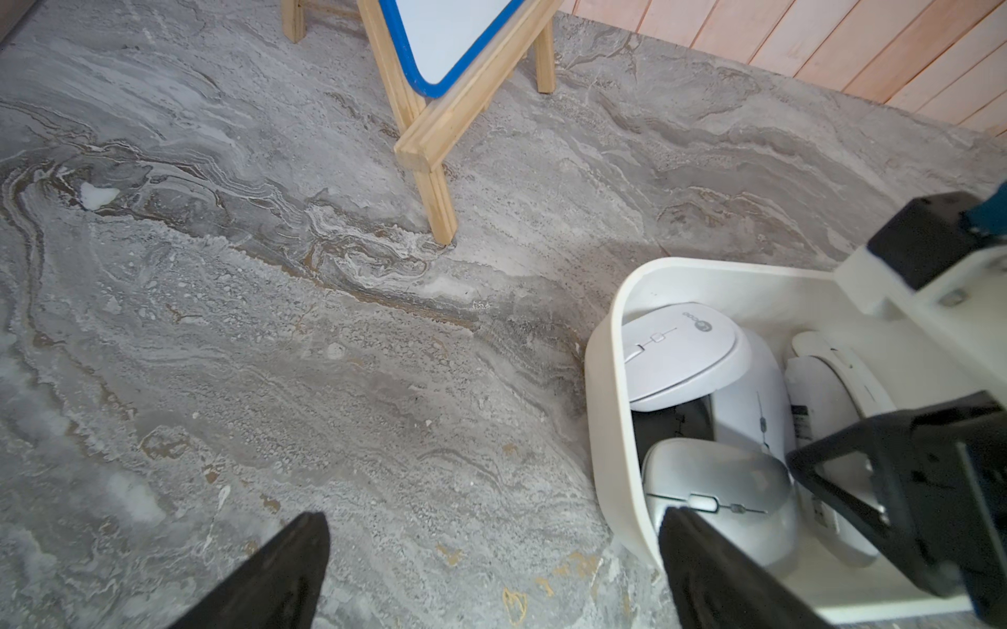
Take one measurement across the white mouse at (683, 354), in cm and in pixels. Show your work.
Physical size ≈ 5.4 cm
Endpoints: (669, 306), (696, 398)
Size in pixels = √((696 − 669)² + (398 − 306)²) = 96 px
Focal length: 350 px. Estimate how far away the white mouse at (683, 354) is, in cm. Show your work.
Distance from the camera = focal length × physical size / size in pixels = 350 × 5.4 / 96 = 19.7 cm
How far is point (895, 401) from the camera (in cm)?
24.4
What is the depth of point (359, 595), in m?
0.176
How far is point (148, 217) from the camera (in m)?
0.222
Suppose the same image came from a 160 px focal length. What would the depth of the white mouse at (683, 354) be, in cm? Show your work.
Distance from the camera = focal length × physical size / size in pixels = 160 × 5.4 / 96 = 9.0 cm
